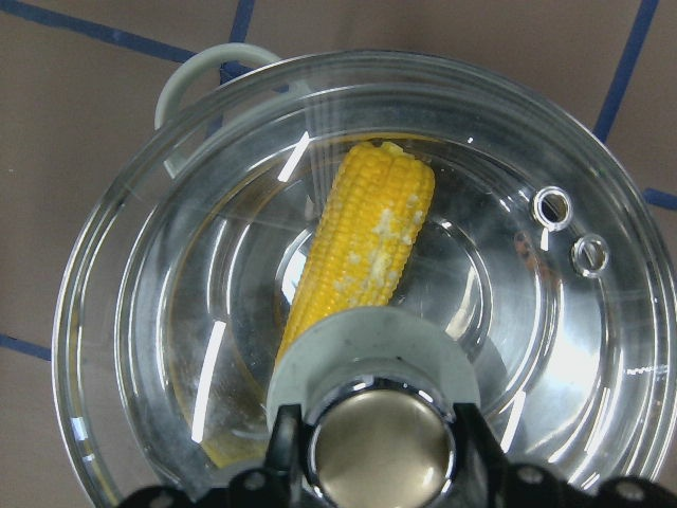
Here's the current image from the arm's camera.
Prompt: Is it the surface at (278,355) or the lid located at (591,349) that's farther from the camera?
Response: surface at (278,355)

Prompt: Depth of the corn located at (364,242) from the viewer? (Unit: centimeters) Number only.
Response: 24

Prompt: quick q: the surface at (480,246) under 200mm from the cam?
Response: no

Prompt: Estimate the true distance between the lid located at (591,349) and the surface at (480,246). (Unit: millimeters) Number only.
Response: 79

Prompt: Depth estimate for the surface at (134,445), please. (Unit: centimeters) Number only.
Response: 21

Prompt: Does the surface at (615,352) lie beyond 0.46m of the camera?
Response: no

